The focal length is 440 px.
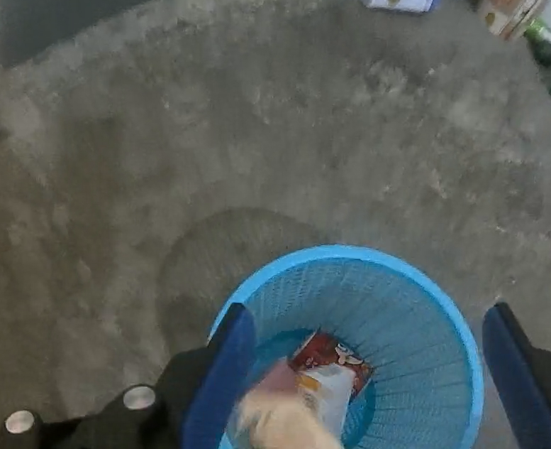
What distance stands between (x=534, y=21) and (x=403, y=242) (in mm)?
827

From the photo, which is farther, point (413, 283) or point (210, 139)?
point (210, 139)

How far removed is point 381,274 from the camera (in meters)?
0.404

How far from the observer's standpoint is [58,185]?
60.7 centimetres

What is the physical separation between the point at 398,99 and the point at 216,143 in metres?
0.360

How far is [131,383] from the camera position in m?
0.512

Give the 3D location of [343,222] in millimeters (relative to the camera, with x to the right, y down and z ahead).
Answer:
(103, -3, 655)

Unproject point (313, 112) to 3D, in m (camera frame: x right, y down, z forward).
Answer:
(0.063, -0.193, 0.739)

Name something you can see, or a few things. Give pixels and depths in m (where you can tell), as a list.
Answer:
- red snack wrapper [316, 349]: 0.521 m
- blue mesh trash basket [435, 440]

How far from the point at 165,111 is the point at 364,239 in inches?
15.08

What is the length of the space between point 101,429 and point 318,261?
32.8 cm

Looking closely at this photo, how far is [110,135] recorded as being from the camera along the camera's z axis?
2.155 feet

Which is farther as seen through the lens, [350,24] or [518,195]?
[350,24]

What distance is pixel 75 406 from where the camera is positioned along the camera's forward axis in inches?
19.05

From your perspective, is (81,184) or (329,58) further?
(329,58)

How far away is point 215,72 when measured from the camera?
0.743m

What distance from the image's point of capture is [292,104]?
73.9 centimetres

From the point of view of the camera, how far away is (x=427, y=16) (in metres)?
0.935
